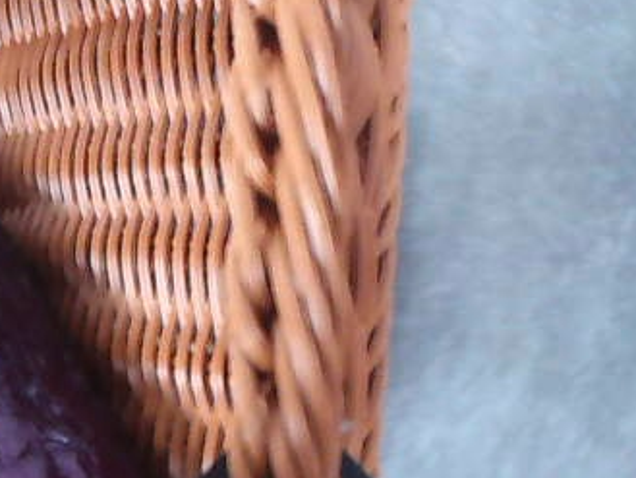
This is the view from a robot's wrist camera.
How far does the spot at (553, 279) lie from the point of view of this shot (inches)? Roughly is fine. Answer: The range from the camera to the spot at (553, 279) is 8 in.
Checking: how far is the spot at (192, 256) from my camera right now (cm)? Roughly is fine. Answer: In camera coordinates, the spot at (192, 256) has a depth of 18 cm.
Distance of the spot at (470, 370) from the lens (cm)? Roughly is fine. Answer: The range from the camera to the spot at (470, 370) is 21 cm.
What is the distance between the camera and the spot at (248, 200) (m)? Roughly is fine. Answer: The distance between the lens and the spot at (248, 200) is 0.11 m.
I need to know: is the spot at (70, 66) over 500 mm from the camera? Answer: no
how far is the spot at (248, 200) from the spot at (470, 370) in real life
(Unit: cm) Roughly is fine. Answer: From the spot at (470, 370) to the spot at (248, 200) it is 12 cm.
